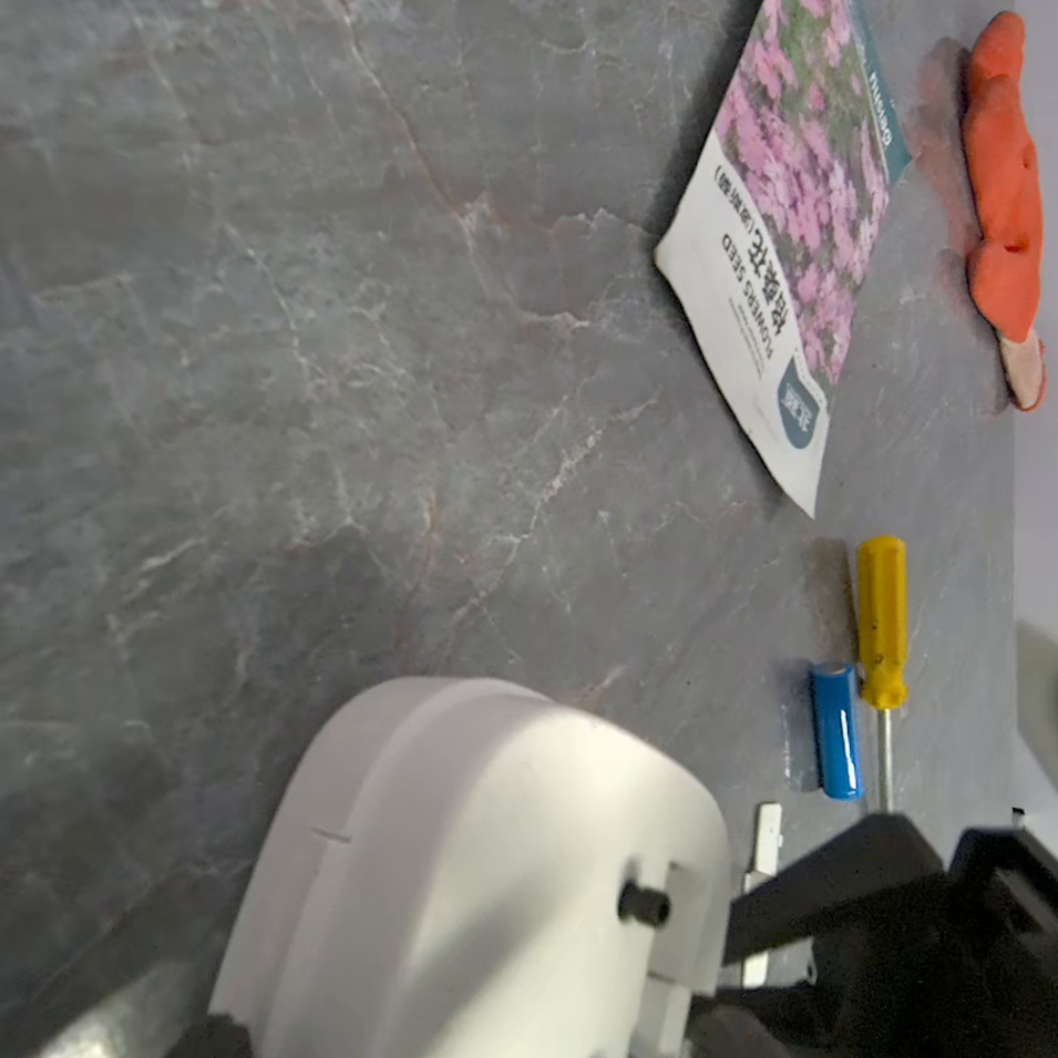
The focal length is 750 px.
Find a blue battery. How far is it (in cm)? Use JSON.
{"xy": [832, 728], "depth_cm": 27.4}
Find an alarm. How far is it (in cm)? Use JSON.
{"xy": [460, 871], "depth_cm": 9.7}
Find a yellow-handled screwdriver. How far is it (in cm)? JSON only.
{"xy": [879, 618], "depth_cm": 29.6}
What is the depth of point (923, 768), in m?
0.39
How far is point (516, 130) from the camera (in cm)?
15.4
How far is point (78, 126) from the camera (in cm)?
9.7
